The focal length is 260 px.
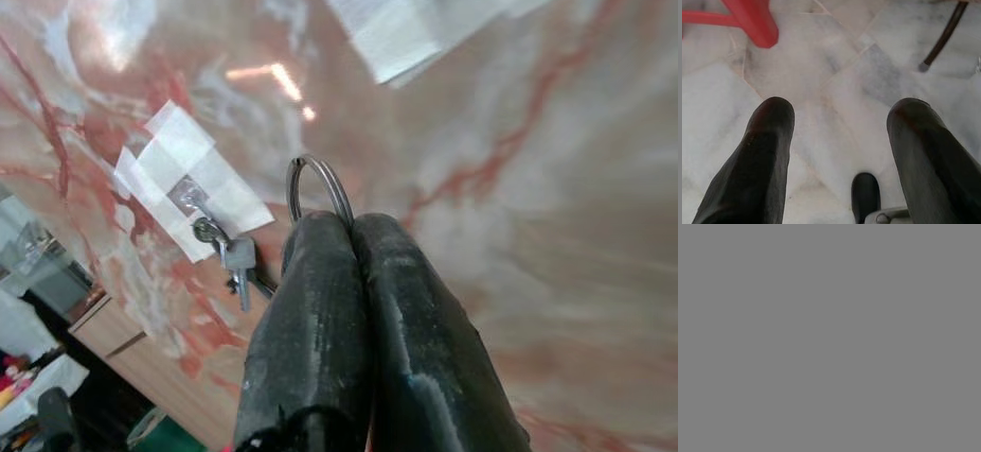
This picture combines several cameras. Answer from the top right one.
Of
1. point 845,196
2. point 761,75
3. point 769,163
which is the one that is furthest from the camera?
point 761,75

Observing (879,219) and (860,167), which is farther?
(860,167)

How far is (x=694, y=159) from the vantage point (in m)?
0.685

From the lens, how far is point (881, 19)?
0.739 meters

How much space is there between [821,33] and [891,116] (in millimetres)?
672

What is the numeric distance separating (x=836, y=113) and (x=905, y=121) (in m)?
0.607

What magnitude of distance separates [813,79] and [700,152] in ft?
1.193

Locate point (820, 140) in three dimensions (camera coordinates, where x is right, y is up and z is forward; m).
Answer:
(-0.030, -0.074, 0.684)

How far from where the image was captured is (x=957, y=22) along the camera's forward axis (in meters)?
0.574

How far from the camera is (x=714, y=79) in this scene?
71.8 cm

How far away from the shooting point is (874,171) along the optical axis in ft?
2.191

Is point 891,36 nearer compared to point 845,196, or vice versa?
point 845,196

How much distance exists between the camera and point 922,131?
0.079 m

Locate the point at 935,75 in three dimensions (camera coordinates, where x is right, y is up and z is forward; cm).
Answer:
(28.0, 10.0, 70.8)

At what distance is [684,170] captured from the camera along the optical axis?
26.83 inches

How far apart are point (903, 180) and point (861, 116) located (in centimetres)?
60.2

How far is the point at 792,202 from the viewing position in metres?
0.660

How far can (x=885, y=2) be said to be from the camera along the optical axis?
75.0 centimetres

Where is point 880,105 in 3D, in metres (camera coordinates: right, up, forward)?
(0.128, 0.018, 0.696)

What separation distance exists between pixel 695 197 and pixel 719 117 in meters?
0.218

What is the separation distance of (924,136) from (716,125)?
0.709 meters

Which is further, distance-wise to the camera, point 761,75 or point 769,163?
point 761,75

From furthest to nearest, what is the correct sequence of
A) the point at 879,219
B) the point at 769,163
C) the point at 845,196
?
1. the point at 845,196
2. the point at 879,219
3. the point at 769,163
